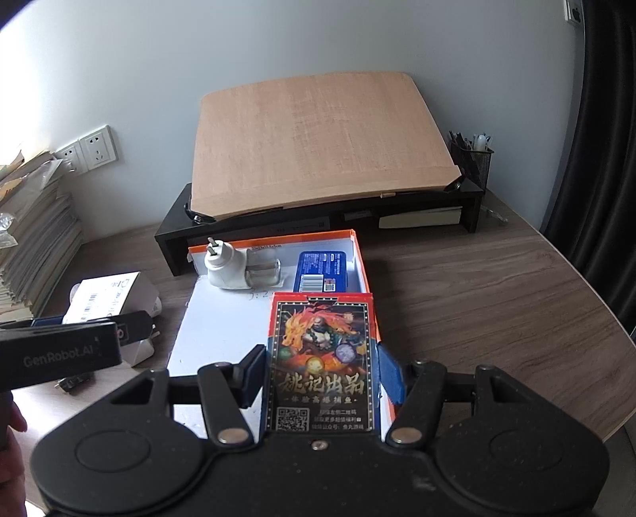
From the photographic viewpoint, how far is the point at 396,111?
414 mm

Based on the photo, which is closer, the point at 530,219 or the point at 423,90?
the point at 423,90

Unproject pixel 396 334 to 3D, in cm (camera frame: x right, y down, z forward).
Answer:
(8.1, 5.9, 30.3)

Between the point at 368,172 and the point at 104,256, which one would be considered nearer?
the point at 368,172

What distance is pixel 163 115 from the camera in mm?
441

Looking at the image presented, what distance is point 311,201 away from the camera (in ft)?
1.18

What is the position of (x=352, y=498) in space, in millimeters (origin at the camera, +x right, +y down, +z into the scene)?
(5, 38, 40)

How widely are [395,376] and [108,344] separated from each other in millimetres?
121

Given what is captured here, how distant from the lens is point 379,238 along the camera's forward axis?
0.44 m

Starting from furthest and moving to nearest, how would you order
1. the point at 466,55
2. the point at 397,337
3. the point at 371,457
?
the point at 466,55 → the point at 397,337 → the point at 371,457

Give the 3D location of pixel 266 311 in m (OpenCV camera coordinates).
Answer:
(-0.062, 0.038, 0.340)

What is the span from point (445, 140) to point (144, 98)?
0.61 metres

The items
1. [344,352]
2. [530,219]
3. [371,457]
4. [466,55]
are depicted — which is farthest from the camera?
[530,219]

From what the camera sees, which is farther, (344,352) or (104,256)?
(104,256)

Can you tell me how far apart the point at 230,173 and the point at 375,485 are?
412 millimetres

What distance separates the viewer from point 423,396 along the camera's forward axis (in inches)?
2.83

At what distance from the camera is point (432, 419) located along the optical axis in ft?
0.20

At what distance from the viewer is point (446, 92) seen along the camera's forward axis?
18.54 inches

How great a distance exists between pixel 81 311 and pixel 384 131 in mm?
437

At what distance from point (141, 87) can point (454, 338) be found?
0.65m

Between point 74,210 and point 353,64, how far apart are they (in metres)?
0.69

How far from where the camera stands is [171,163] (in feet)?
1.65

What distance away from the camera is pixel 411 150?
0.39 metres
